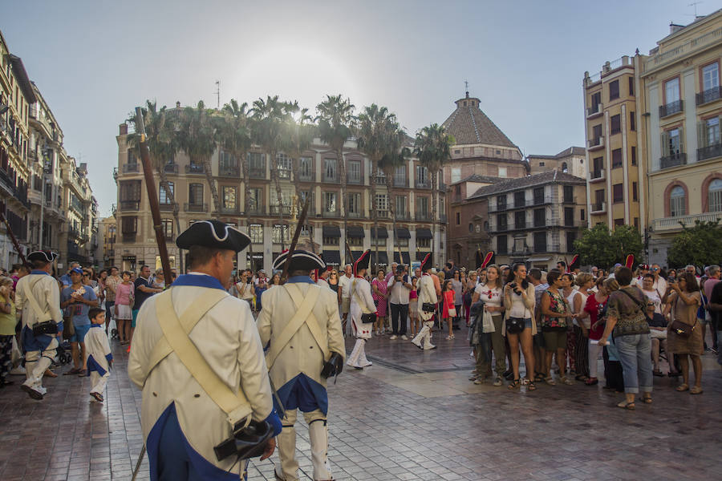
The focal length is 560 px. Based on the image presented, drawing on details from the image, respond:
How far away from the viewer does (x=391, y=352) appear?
12250 millimetres

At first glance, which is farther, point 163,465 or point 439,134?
point 439,134

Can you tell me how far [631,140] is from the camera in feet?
149

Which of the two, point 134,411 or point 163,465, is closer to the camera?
point 163,465

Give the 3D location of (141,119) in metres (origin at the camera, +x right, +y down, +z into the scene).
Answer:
(-1.37, -0.75, 3.52)

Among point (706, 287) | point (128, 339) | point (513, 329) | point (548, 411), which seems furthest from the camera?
point (128, 339)

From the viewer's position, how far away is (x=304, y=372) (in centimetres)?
443

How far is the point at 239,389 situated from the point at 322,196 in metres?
53.3

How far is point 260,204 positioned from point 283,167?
4.69 meters

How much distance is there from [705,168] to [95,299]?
37.4 metres

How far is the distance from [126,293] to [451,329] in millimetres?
8371

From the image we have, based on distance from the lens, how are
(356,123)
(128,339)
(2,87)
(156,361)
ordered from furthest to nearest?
(356,123), (2,87), (128,339), (156,361)

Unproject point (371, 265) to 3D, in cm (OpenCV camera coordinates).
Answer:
(105, 246, 5491)

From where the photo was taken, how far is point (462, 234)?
66.5 metres

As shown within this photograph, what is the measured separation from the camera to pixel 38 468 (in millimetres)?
4980

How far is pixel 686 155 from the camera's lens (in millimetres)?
37156

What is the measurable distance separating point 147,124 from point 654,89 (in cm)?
3497

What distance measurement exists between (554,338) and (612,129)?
4338 cm

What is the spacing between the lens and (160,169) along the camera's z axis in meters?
39.4

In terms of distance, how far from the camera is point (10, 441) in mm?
5750

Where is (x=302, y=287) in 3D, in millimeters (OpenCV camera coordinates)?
(-477, 385, 4625)

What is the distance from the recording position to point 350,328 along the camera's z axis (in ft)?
62.9
